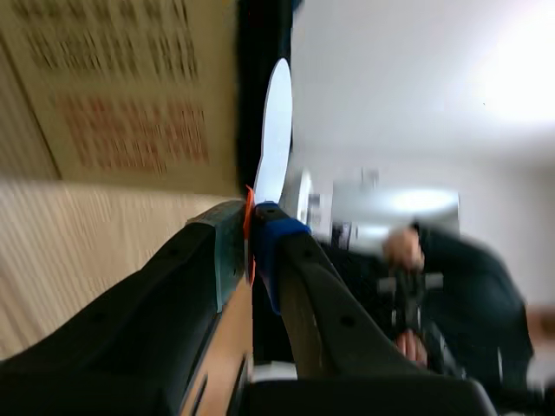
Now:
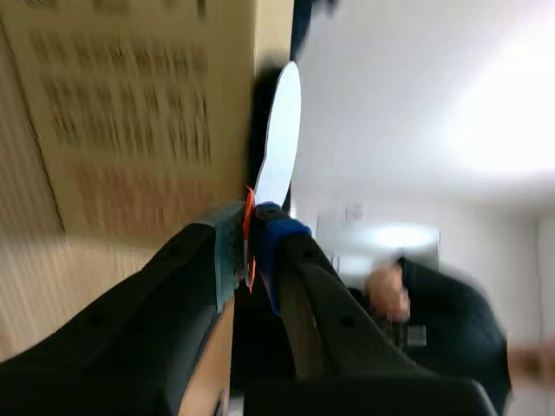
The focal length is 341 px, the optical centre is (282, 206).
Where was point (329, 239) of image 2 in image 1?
[346, 206]
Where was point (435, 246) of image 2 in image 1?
[455, 209]
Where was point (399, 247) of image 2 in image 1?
[416, 212]
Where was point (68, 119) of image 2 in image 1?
[44, 42]
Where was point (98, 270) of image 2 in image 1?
[102, 218]
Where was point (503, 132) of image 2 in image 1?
[527, 82]
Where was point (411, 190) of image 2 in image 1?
[429, 152]
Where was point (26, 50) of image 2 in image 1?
out of view
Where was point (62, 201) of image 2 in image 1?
[52, 139]
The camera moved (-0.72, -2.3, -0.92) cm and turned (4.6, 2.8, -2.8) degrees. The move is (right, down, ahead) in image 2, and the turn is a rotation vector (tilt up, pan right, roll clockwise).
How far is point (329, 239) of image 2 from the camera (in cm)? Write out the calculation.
In image 1: (346, 206)
Lens distortion: small
Corrected for the turn = (346, 206) rotated by (-4.6, -2.8, 2.8) degrees = (328, 236)
Disparity in y = 236 - 239 = -3 px, too small to triangulate
Depth by eye: about 250.8 cm
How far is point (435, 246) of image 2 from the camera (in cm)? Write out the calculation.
In image 1: (455, 209)
Lens distortion: small
Corrected for the turn = (455, 209) rotated by (-4.6, -2.8, 2.8) degrees = (434, 244)
Disparity in y = 244 - 246 = -2 px, too small to triangulate
Depth by eye: about 237.4 cm
